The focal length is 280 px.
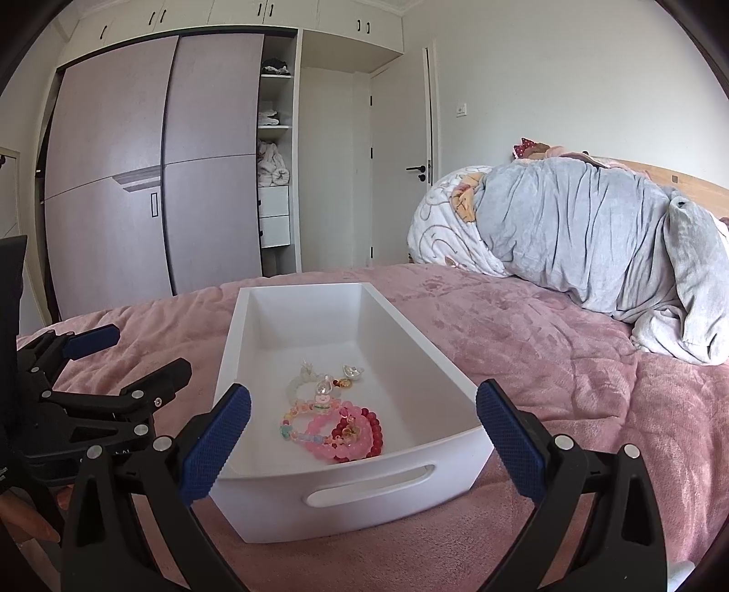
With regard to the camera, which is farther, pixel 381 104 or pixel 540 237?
pixel 381 104

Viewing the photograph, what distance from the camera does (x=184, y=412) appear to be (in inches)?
9.88

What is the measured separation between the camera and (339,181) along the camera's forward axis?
93.10 inches

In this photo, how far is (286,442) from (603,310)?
2.512 feet

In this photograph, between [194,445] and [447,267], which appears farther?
[447,267]

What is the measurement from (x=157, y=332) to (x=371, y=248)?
7.905 ft

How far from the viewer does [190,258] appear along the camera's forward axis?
4.720 feet

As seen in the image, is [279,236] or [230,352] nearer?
[230,352]

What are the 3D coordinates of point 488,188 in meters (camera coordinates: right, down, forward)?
(0.371, -0.340, 0.727)

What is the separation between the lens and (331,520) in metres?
0.144

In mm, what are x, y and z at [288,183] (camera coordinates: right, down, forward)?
(-491, -771, 1659)

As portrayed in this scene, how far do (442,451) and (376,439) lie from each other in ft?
0.405

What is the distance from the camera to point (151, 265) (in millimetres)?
1290

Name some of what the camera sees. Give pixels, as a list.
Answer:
- dark red bead bracelet (371,427)
- glossy pink bead bracelet (325,439)
- pale frosted bracelet (295,387)

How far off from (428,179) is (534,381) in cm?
176.6

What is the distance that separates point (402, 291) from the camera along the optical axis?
0.616 metres

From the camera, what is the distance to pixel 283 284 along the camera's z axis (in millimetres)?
574

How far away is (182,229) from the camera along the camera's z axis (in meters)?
1.359
